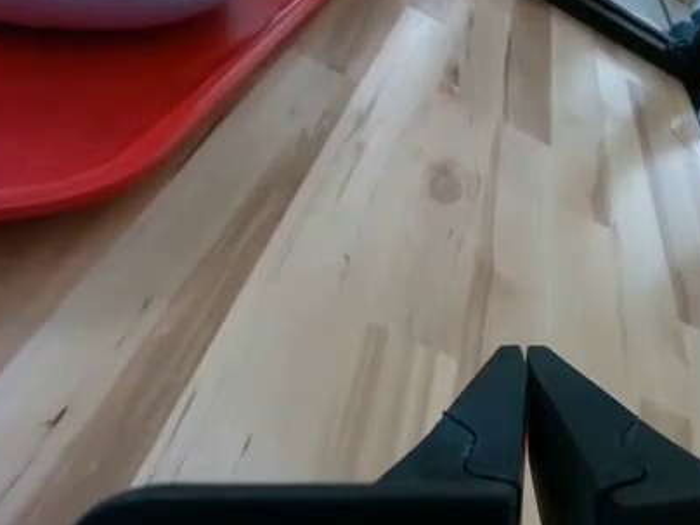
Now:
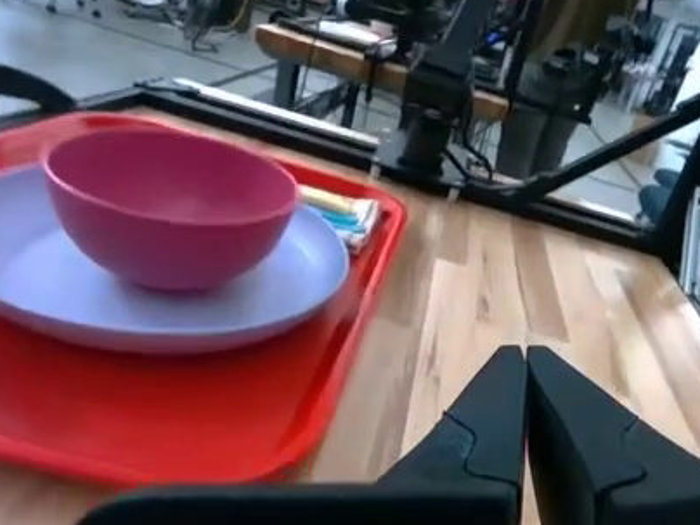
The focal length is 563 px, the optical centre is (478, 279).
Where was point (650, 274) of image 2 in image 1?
[668, 98]
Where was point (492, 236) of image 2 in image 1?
[488, 1]
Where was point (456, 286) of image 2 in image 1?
[423, 45]
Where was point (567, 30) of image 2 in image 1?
out of view
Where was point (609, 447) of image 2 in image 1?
on the gripper
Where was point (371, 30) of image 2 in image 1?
out of view
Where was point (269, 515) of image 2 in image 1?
on the gripper
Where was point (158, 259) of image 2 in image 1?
out of view
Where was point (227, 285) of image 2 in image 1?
out of view
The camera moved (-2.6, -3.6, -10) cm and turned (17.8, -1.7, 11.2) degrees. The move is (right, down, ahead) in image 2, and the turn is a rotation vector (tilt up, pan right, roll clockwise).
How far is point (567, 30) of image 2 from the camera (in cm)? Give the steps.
Same point in image 1: out of view, so can't triangulate
Depth ~ 173.1 cm
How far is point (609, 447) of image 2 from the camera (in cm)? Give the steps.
Same point in image 1: it moves with the camera, so can't triangulate
Depth ~ 6.6 cm
